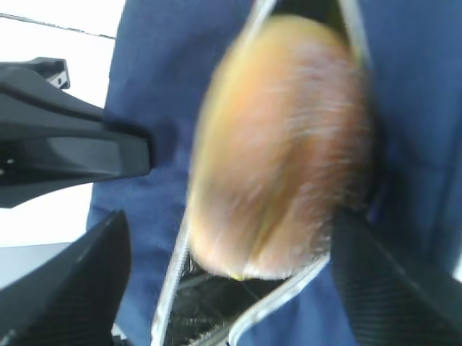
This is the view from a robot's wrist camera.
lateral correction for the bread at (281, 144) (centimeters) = 1.6 to the right
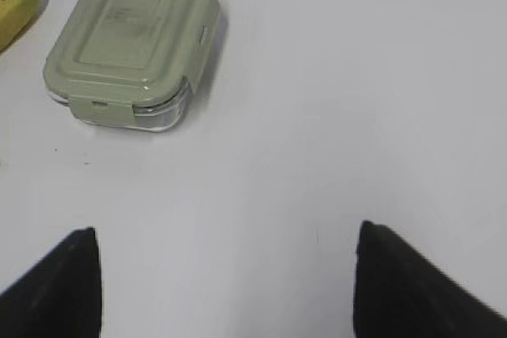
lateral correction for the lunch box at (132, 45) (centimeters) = 6.1 to the left
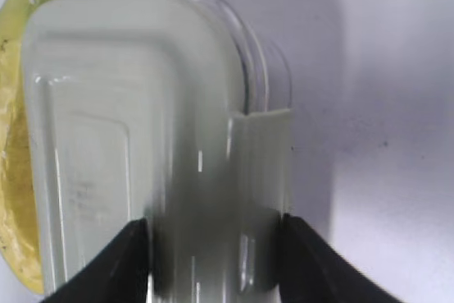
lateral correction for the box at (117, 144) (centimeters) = 2.7 to the left
